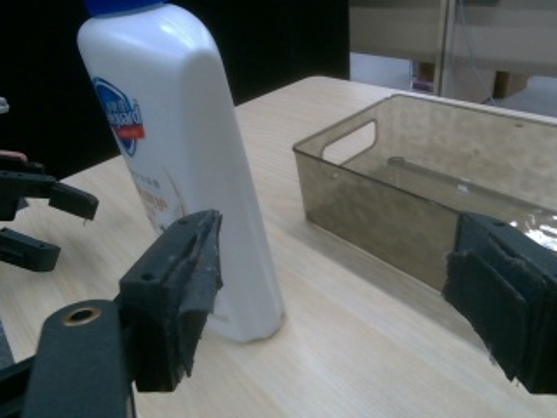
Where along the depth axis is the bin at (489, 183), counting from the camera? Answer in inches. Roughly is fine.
14
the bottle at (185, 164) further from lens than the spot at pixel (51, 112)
No
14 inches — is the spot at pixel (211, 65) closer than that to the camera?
Yes
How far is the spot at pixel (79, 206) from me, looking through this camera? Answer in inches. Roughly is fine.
14
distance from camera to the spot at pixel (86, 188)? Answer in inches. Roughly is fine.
19
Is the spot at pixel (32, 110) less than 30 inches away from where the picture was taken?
No
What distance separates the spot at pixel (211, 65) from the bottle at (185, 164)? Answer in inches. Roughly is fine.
2
